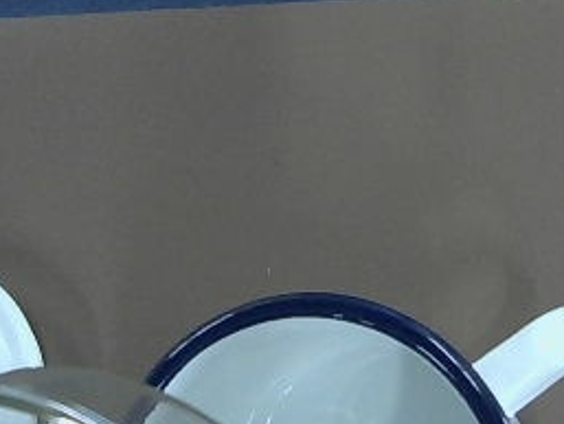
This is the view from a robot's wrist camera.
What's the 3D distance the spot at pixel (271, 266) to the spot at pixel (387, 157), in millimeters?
Around 57 mm

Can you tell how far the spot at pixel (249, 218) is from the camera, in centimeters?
Around 37.5 cm

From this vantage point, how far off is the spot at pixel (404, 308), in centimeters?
Around 35.1 cm

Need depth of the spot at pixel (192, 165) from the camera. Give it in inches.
Around 15.2 in

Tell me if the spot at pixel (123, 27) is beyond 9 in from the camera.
Yes

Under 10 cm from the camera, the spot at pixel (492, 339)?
No

